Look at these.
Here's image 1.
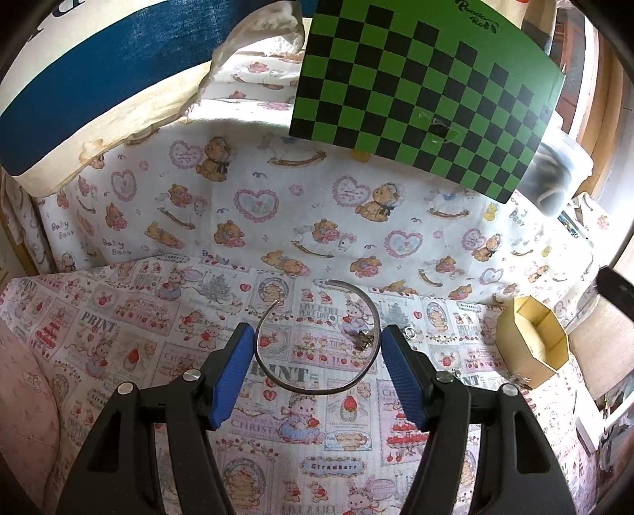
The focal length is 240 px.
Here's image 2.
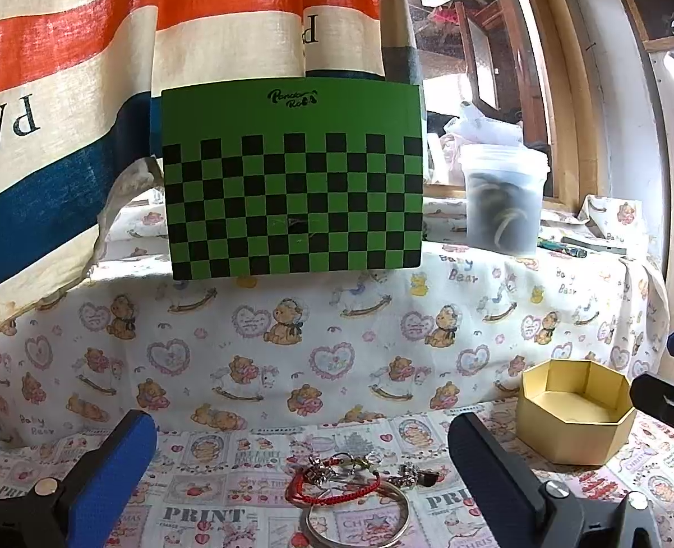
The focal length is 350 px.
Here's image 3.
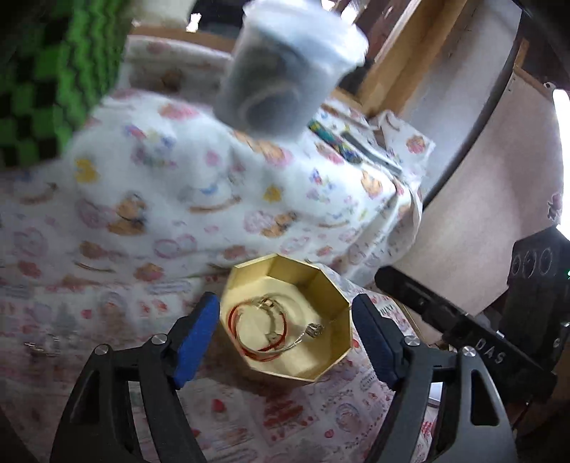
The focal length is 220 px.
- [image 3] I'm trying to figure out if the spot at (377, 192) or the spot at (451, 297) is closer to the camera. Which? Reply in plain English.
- Of the spot at (451, 297) and the spot at (377, 192), the one nearer the lens is the spot at (377, 192).
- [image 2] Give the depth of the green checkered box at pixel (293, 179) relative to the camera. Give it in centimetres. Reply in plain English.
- The camera is separated from the green checkered box at pixel (293, 179) by 21.2 cm.
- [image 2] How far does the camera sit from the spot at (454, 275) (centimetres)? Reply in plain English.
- The estimated depth of the spot at (454, 275) from the camera is 27.4 cm.
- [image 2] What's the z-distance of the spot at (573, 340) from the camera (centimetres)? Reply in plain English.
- The distance between the lens and the spot at (573, 340) is 31.9 cm.
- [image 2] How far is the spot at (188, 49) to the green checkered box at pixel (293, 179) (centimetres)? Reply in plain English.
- The Euclidean distance from the spot at (188, 49) to the green checkered box at pixel (293, 179) measures 19.9 cm.
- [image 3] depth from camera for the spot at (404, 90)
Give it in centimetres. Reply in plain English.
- The picture puts the spot at (404, 90) at a depth of 27.4 cm.
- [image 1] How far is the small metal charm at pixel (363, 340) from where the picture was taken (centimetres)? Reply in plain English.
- The distance between the lens and the small metal charm at pixel (363, 340) is 20.4 cm.
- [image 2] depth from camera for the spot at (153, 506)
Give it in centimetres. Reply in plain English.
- The camera's distance to the spot at (153, 506) comes out to 16.4 cm.
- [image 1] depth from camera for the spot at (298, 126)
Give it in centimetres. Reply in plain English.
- The picture puts the spot at (298, 126) at a depth of 12.4 cm.
